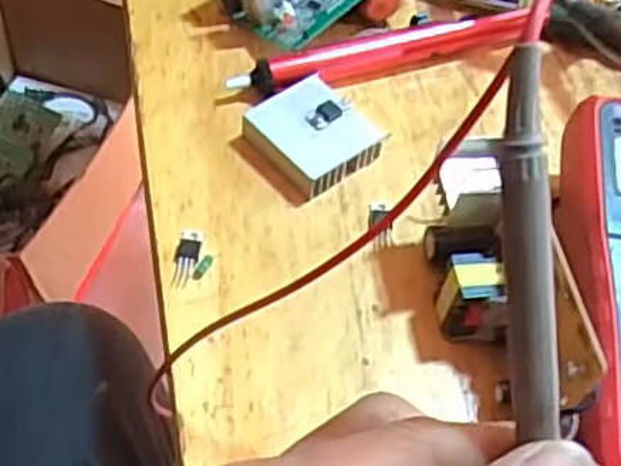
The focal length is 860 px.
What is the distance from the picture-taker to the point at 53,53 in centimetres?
113.3

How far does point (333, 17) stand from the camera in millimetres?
451

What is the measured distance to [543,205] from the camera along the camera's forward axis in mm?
187

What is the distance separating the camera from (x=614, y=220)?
356 millimetres

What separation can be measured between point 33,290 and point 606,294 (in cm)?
60.7

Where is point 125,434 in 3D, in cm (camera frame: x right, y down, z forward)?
(-9.0, 9.8, 41.4)

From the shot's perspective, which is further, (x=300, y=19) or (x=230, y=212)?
(x=300, y=19)

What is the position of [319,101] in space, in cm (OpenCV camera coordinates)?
(0.4, -6.5, 42.3)

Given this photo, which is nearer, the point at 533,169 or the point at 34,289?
the point at 533,169

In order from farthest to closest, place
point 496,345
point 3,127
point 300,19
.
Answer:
1. point 3,127
2. point 300,19
3. point 496,345

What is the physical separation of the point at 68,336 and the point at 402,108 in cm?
20.6

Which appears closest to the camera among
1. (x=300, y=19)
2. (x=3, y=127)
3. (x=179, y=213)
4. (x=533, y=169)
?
(x=533, y=169)

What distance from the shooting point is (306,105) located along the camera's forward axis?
0.422 m

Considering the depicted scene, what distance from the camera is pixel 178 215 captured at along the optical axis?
401mm

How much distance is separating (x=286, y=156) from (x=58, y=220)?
0.476 meters

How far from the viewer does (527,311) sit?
193 millimetres

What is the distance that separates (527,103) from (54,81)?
105.8 cm

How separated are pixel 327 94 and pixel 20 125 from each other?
2.323 feet

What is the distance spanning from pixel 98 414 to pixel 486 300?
0.194 meters

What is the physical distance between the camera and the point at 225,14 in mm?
477

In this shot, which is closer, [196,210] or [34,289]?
[196,210]

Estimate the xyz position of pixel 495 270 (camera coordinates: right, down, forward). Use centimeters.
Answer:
(7.6, 1.6, 35.5)

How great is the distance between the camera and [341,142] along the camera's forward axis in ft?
1.351
